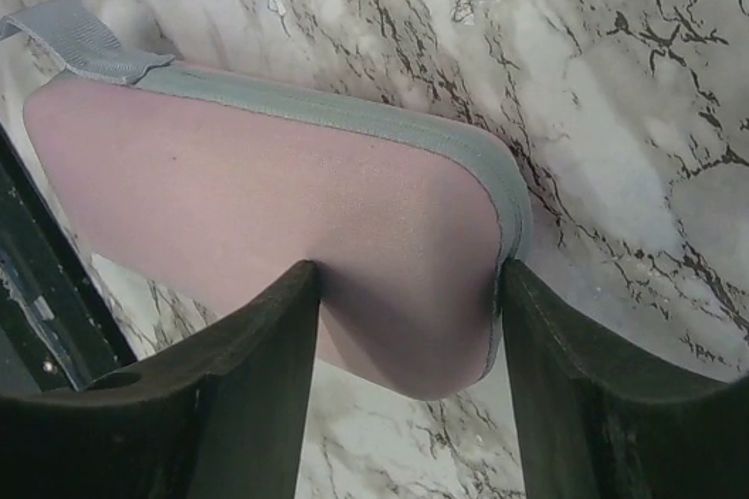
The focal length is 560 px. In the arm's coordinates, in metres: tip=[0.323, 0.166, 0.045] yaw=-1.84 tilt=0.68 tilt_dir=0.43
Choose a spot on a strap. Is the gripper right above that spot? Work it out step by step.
Strap: at (61, 26)
Going straight down, the gripper lands at: (413, 273)
Error right in the image ≈ -0.135 m
Error up in the image ≈ 0.060 m
Image right, in the arm's axes = (cos(yaw), sin(yaw)) = (cos(-1.84), sin(-1.84)) = (-0.266, -0.964)
Image up, in the arm's axes = (-sin(yaw), cos(yaw)) = (0.964, -0.266)
Move = error right × image right + error up × image up = -0.135 × (-0.266, -0.964) + 0.060 × (0.964, -0.266) = (0.094, 0.114) m
New position = tip + move = (0.323, 0.166) + (0.094, 0.114) = (0.417, 0.280) m
Distance to move = √(0.094² + 0.114²) = 0.148 m
Lined up (within 0.02 m)? 0.148 ≥ 0.02, so no
